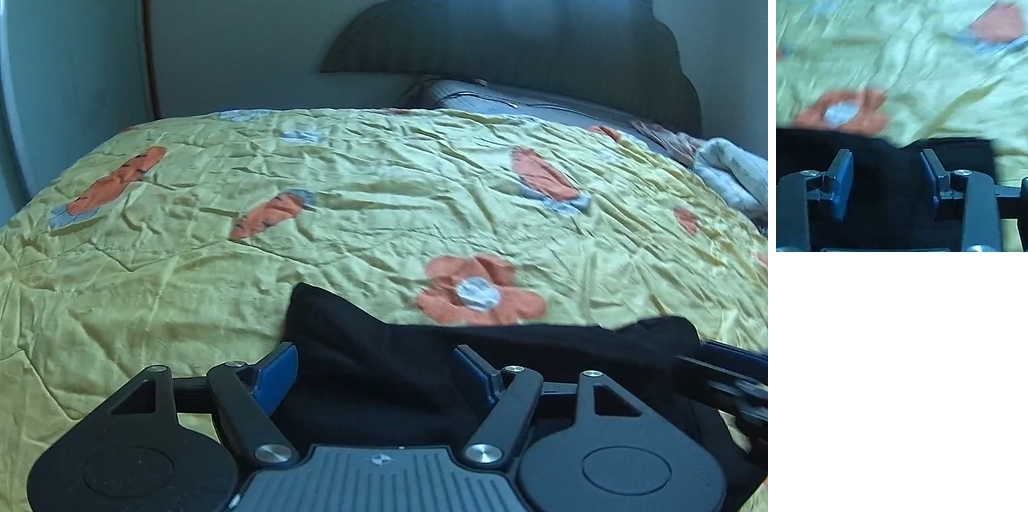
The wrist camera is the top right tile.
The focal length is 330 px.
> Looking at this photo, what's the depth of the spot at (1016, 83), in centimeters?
The camera is 34.9 cm from the spot at (1016, 83).
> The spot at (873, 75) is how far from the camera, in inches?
I'd say 15.8 in.
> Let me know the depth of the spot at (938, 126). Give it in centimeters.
31.0 cm or so.
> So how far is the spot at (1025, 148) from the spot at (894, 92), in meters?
They're about 0.161 m apart.
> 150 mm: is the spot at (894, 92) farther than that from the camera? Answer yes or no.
yes
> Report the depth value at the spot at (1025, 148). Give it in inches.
10.7 in or so.
